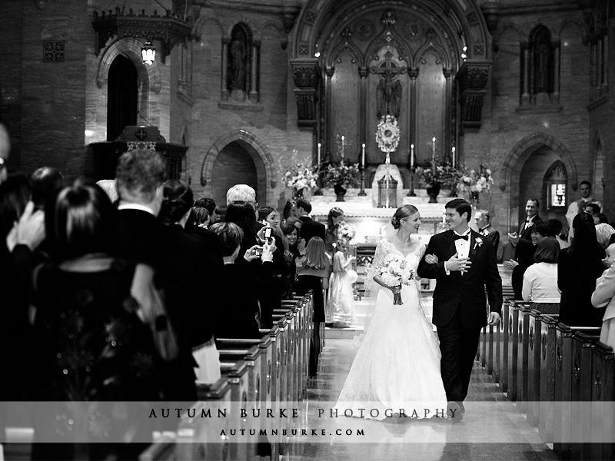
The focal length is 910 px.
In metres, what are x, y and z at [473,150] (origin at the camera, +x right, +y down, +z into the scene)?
(3.95, -1.90, 21.52)

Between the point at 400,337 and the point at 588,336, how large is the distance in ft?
7.17

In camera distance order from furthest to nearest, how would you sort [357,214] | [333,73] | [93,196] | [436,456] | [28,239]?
[333,73], [357,214], [436,456], [28,239], [93,196]

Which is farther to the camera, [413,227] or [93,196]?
[413,227]

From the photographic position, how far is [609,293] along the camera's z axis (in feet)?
20.1

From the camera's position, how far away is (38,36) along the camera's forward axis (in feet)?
53.2

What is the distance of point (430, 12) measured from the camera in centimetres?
2153

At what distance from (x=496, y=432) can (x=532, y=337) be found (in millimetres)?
926

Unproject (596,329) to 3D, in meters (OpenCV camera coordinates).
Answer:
(2.14, 0.73, 6.73)

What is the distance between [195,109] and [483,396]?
1276 centimetres

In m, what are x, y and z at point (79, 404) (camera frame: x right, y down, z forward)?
(-0.76, 0.58, 3.02)

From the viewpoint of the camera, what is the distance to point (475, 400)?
893 cm

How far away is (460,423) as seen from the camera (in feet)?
25.4

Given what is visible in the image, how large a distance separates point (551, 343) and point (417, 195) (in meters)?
14.1

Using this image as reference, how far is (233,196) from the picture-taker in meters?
7.77

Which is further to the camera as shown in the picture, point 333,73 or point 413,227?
point 333,73

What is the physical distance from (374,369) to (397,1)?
1537cm

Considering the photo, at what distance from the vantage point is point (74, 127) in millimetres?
16120

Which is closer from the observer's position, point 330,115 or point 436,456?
point 436,456

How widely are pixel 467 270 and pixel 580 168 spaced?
14.2 m

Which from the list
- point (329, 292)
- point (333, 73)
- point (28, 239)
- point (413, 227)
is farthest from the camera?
point (333, 73)

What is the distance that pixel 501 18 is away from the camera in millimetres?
21258

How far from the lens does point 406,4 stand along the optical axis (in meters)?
21.6
